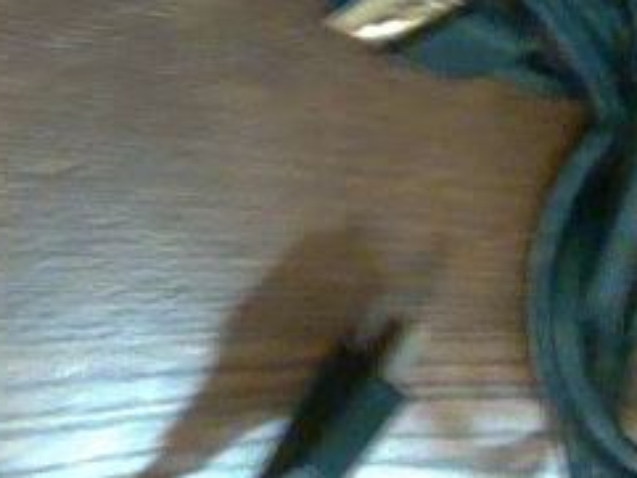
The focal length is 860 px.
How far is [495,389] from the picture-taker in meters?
0.18

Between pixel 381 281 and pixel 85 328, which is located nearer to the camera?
pixel 85 328

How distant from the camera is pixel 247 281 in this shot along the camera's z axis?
0.14 meters

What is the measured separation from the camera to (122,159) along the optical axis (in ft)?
0.39

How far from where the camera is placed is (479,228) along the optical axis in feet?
0.53

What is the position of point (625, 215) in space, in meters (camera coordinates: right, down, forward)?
(0.059, -0.004, 0.169)

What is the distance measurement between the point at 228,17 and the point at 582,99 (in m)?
0.07

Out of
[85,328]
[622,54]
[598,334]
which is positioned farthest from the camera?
[598,334]

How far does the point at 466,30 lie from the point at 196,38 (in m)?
0.04

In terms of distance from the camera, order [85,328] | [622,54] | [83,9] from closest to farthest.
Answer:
[83,9], [85,328], [622,54]

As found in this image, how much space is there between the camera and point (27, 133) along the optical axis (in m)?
0.11

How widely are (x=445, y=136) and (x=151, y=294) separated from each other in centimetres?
5.6

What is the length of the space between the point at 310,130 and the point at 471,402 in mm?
78

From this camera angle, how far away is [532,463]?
204 mm

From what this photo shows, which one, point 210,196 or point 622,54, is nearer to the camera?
point 210,196

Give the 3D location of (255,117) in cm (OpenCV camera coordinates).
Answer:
(-1.0, -1.8, 12.8)

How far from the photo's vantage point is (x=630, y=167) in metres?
0.17

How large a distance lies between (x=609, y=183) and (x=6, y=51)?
11.3 cm

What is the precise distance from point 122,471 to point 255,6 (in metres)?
0.08

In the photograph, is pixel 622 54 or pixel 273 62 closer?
pixel 273 62

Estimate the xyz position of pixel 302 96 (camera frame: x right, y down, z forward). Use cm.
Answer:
(-0.3, -2.1, 13.0)

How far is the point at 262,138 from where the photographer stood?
130 mm

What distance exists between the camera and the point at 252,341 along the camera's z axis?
0.480 feet
